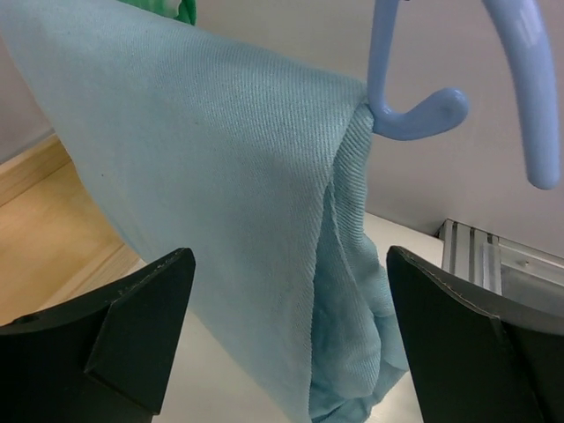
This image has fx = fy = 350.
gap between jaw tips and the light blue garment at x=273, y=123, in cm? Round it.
6 cm

